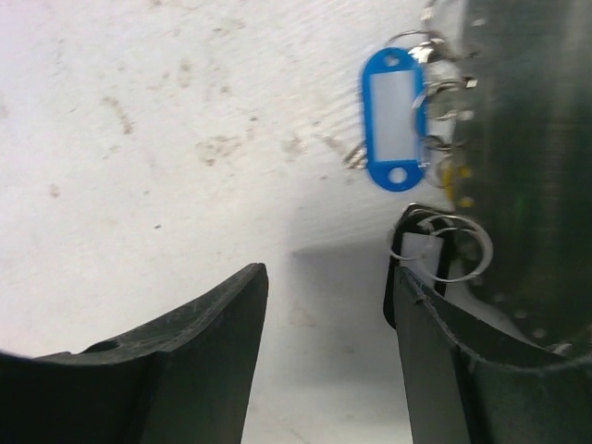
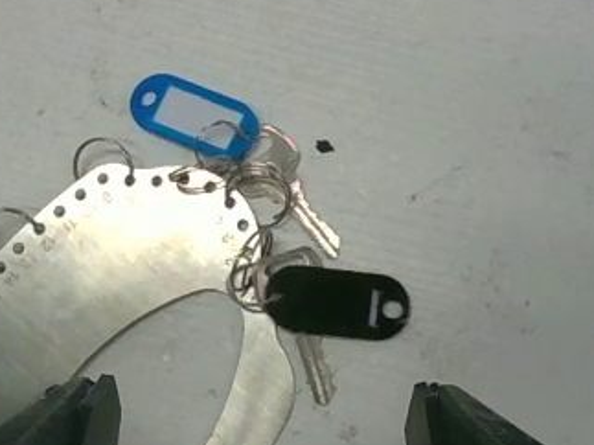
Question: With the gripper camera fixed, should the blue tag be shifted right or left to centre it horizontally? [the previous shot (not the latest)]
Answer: left

